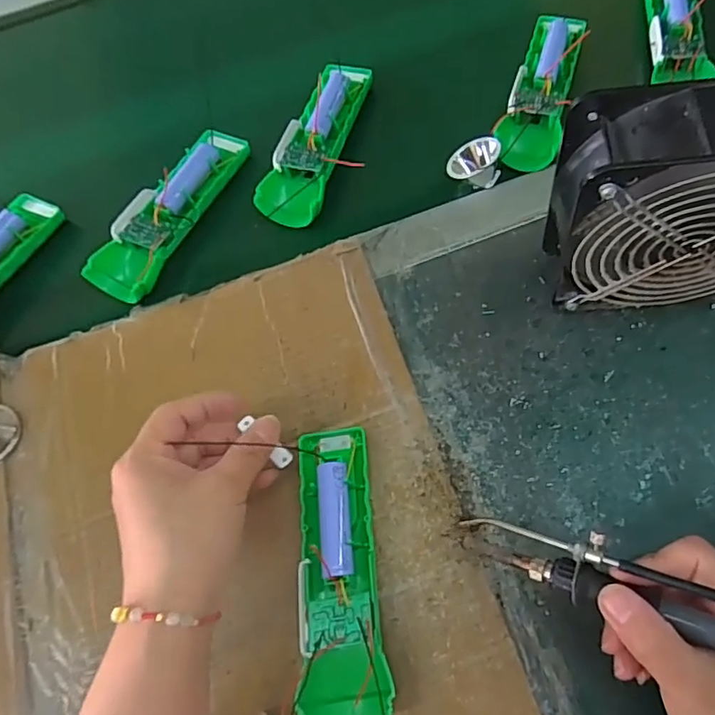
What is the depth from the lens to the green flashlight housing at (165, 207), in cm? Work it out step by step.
Opposite edges: (223, 132), (105, 294)
Actual span across the line of sight ≈ 15.6 cm
Span in the image = √((223 − 105)² + (294 − 132)²) = 200 px
Focal length ≈ 560 px
Distance from the camera = focal length × actual span ÷ span in the image = 560 × 15.6 ÷ 200 = 43.7 cm
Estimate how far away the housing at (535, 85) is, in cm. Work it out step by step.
Opposite edges: (557, 16), (517, 172)
Actual span across the line of sight ≈ 13.0 cm
Span in the image = √((557 − 517)² + (172 − 16)²) = 161 px
Distance from the camera = focal length × actual span ÷ span in the image = 560 × 13.0 ÷ 161 = 45.2 cm
